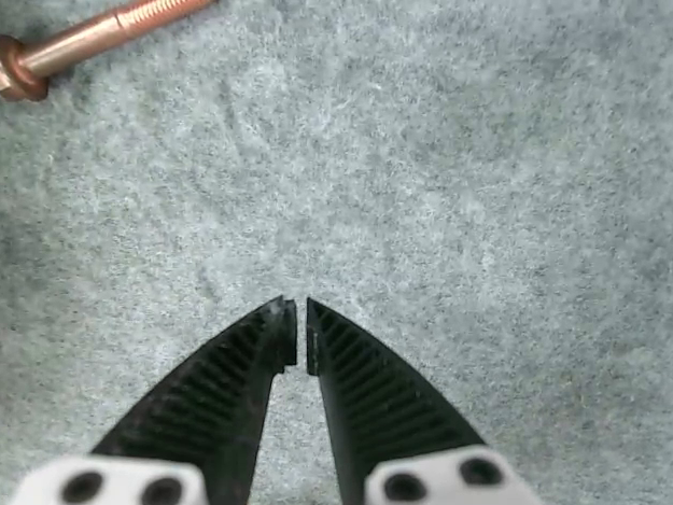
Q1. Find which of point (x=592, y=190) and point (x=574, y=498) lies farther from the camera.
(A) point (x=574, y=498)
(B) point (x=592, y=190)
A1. (A) point (x=574, y=498)

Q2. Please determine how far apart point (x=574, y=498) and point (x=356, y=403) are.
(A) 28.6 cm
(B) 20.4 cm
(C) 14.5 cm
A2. (B) 20.4 cm

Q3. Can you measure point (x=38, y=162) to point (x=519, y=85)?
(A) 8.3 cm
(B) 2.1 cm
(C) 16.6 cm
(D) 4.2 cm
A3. (C) 16.6 cm

